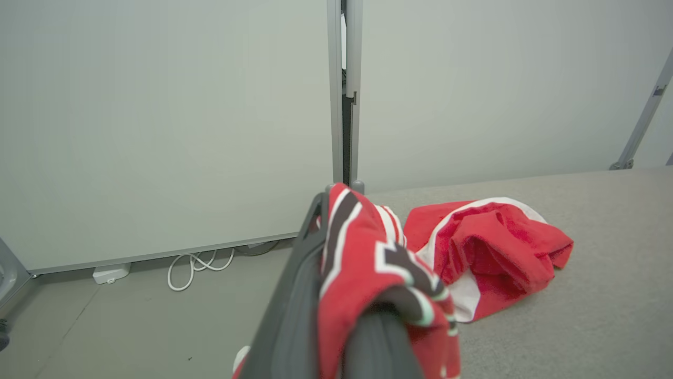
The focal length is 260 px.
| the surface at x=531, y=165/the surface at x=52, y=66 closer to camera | The surface at x=52, y=66 |
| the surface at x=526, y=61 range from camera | 67.7 cm |
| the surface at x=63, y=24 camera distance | 46.5 cm |
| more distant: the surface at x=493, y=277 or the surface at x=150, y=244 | The surface at x=150, y=244 |
